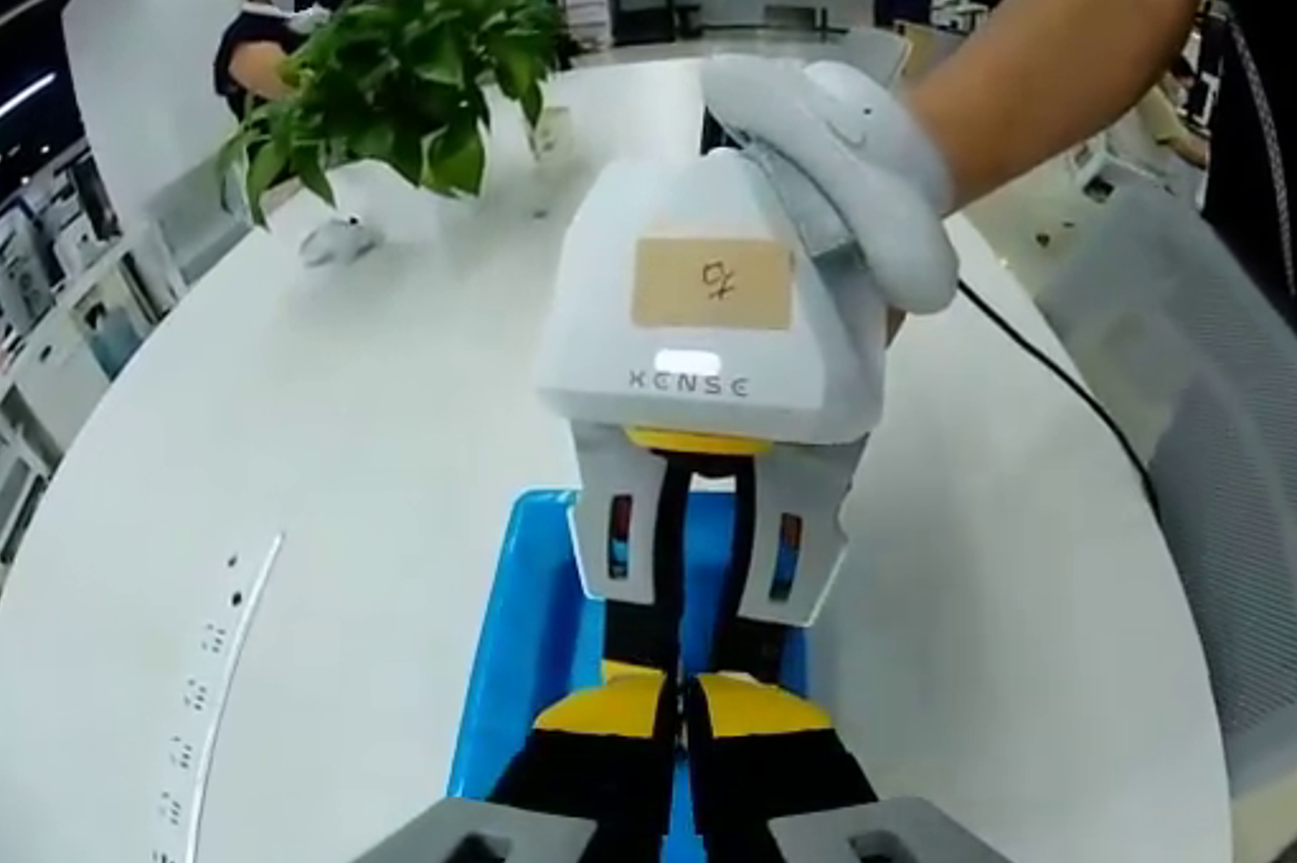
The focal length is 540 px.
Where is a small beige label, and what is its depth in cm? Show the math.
Pixel: (694, 280)
Edges: (635, 284), (790, 284)
Apparent size = 790 - 635 = 155 px
Actual size ~ 2.5 cm
Distance = focal length * actual size / apparent size = 540 * 2.5 / 155 = 8.7 cm
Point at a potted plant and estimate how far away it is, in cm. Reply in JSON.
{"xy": [394, 74], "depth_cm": 34.8}
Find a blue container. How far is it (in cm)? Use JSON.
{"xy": [546, 628], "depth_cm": 23.2}
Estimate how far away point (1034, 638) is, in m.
0.21
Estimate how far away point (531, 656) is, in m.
0.21
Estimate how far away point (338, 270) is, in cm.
53.6
